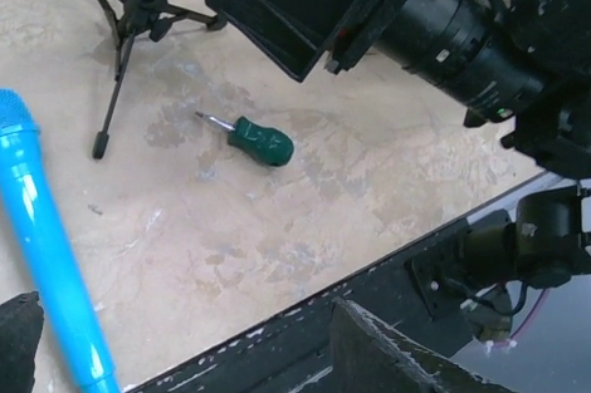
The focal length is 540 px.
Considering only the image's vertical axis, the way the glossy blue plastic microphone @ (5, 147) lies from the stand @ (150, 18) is down.
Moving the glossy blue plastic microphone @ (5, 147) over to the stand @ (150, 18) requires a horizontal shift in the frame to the right.
